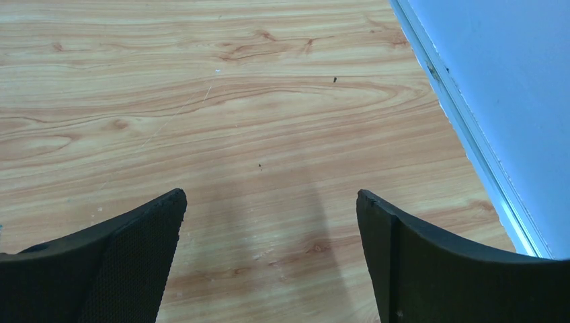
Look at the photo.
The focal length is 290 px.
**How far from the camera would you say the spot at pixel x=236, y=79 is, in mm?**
~230 mm

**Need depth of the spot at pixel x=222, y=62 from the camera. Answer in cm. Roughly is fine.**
~23 cm

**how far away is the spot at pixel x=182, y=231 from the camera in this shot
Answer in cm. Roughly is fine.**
~18 cm

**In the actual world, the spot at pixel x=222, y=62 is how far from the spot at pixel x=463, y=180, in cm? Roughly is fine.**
~22 cm

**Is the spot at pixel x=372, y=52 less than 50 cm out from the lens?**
Yep

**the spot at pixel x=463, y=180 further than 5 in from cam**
Yep

